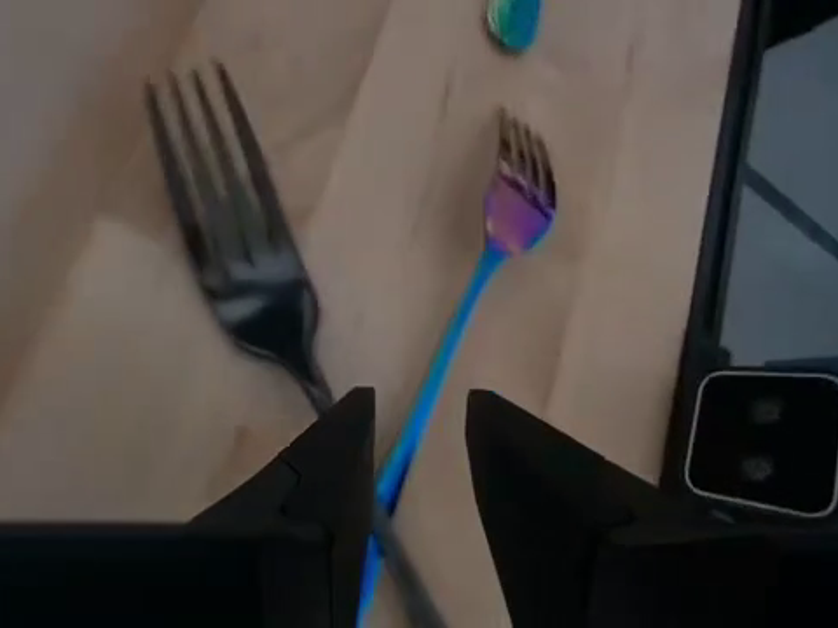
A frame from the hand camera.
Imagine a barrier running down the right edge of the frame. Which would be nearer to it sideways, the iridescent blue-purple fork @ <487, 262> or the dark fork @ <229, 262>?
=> the iridescent blue-purple fork
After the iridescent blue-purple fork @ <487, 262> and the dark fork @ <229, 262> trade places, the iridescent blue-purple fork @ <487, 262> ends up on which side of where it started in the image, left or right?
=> left
